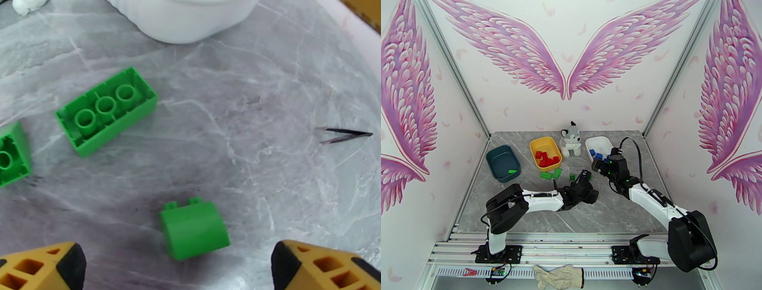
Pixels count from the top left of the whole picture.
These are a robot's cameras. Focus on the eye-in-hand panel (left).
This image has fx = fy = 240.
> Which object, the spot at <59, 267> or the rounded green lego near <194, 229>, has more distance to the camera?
The rounded green lego near <194, 229>.
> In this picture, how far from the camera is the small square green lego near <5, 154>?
11.6 cm.
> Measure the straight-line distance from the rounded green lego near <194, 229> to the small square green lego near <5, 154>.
12.9 cm.
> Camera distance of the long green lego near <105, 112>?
14.1 cm.
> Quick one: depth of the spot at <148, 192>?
15.1 cm.
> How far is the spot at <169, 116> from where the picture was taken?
17.4 cm.
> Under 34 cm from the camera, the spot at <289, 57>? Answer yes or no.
Yes.
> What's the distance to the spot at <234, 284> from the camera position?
14.2 cm.
